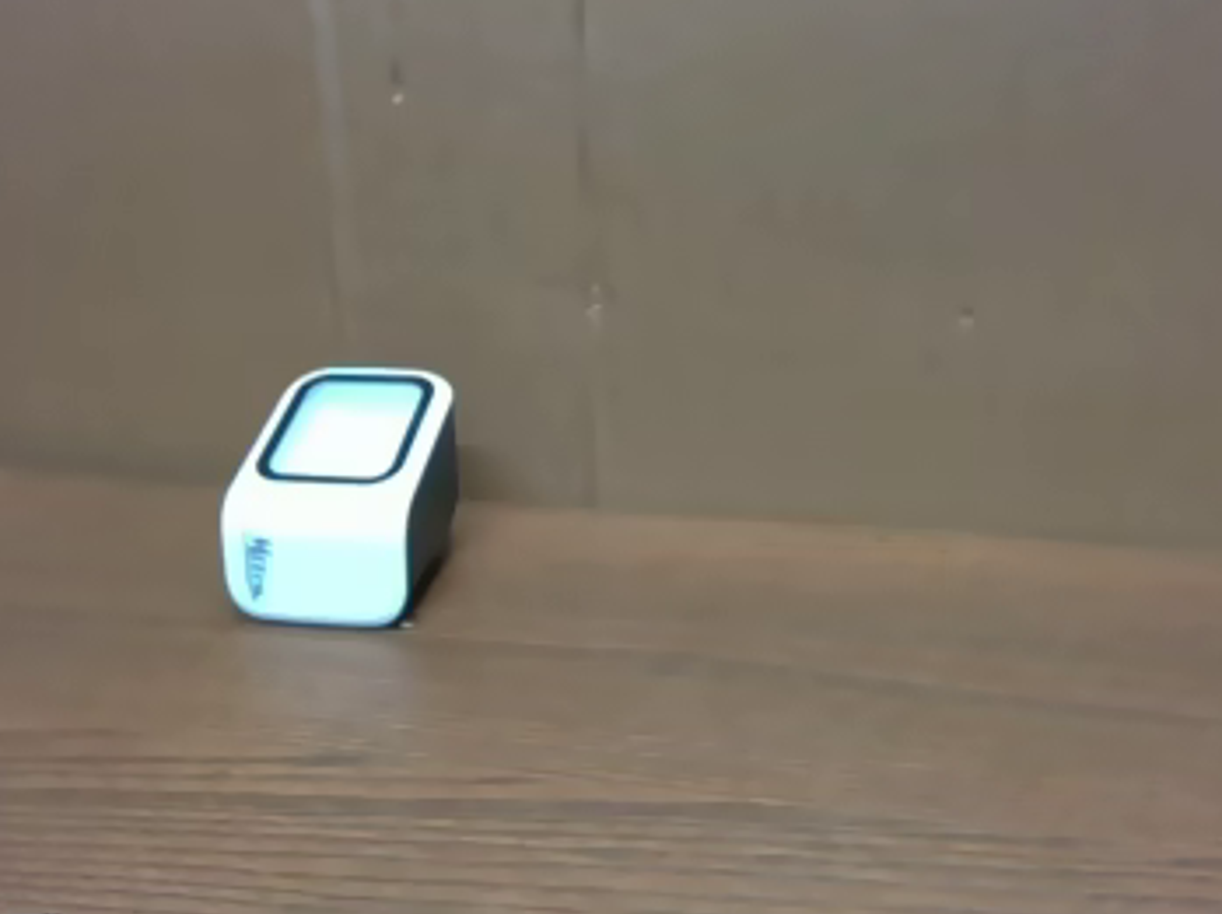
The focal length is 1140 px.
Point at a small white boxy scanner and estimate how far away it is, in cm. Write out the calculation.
Position in the image: (344, 485)
Edge pixels: (225, 497), (456, 497)
Size in the image = 456 - 225 = 231 px
True size ≈ 11.1 cm
Distance = focal length × true size / size in the image = 1140 × 11.1 / 231 = 54.8 cm
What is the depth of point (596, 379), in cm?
62.6
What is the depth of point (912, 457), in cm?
60.3
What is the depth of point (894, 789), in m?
0.41
